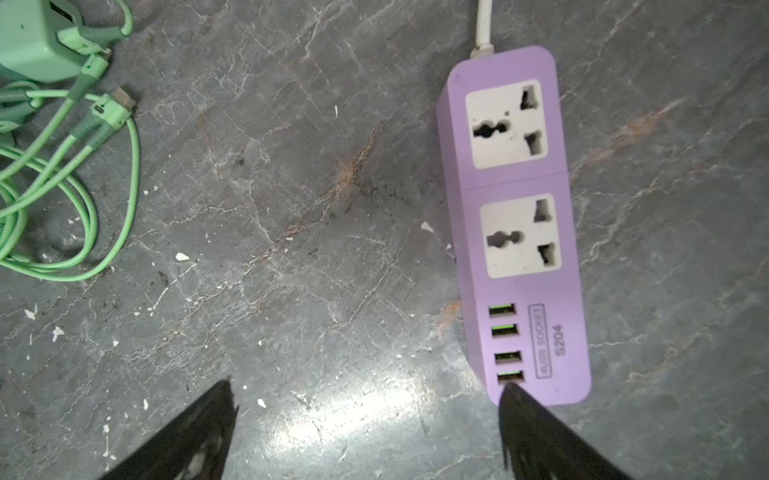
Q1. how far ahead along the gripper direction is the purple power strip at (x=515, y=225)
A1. 54 mm.

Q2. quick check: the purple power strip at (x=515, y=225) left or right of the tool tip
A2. Right.

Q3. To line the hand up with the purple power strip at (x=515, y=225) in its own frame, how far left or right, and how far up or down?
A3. Right: 71 mm, then up: 36 mm.

